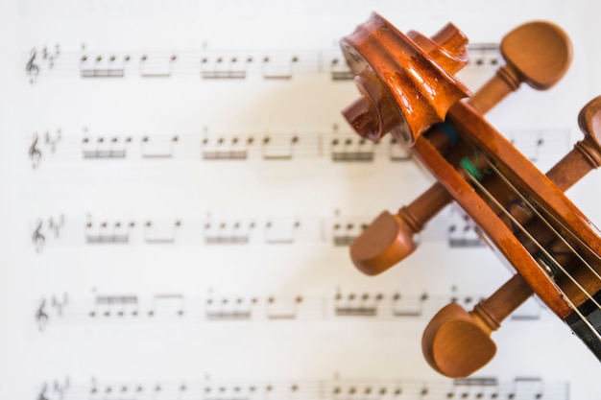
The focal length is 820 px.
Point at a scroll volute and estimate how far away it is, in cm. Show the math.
Pixel: (402, 79)
Edges: (348, 121), (462, 33)
Apparent size = √((462 - 348)² + (121 - 33)²) = 144 px
Physical size ≈ 4.2 cm
Depth = focal length · physical size / apparent size = 820 · 4.2 / 144 = 23.9 cm
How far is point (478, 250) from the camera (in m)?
0.298
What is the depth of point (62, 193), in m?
0.303
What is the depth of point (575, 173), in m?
0.251
